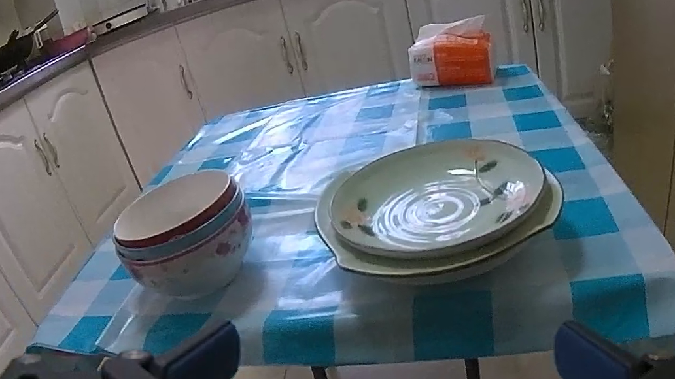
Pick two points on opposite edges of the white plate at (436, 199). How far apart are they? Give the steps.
Actual size ~ 15.9 cm
Edges: (332, 218), (544, 181)
Size in the image = sqrt((544 - 332)**2 + (218 - 181)**2) = 215 px
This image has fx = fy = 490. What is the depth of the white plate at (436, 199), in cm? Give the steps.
Depth = focal length * actual size / size in the image = 490 * 15.9 / 215 = 36.2 cm
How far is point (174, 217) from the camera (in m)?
0.353
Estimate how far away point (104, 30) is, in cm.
151.8
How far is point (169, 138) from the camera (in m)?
1.589
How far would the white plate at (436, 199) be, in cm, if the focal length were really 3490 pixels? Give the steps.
Depth = focal length * actual size / size in the image = 3490 * 15.9 / 215 = 258.1 cm
